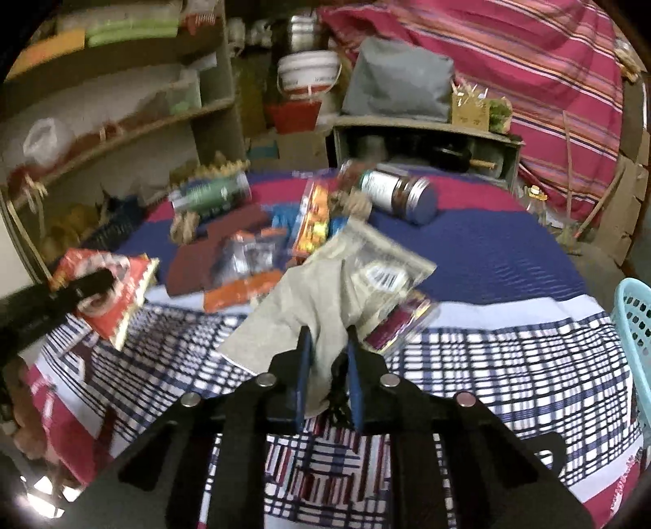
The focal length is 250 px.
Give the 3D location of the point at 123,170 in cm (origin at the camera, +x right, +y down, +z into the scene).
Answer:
(-71.3, -33.8, 61.4)

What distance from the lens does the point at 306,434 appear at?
0.424ft

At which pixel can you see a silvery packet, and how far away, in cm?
(387,273), 18.4 cm

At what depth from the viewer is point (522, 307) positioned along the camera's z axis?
0.579 ft

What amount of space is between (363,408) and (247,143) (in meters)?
1.06

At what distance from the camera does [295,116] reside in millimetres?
867

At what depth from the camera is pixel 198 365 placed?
6.85 inches

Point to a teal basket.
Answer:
(635, 318)

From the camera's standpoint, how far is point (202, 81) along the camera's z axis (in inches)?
28.43

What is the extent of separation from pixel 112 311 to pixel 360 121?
3.269 feet

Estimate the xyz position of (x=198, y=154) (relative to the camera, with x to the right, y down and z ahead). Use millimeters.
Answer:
(-595, -520, 969)

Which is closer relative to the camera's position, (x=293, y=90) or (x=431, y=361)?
(x=431, y=361)

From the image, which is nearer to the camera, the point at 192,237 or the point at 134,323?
the point at 134,323

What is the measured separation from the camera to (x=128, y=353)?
7.19 inches

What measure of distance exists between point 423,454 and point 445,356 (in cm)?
13.2

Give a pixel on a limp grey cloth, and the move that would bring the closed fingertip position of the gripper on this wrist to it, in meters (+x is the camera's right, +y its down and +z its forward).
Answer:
(309,293), offset (-0.010, -0.022, 0.007)

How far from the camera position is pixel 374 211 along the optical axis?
33.5cm

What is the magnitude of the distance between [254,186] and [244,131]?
64.6cm

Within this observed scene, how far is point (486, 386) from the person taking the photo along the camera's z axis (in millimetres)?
132

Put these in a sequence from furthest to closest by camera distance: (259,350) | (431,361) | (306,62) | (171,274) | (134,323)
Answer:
(306,62) → (171,274) → (134,323) → (431,361) → (259,350)
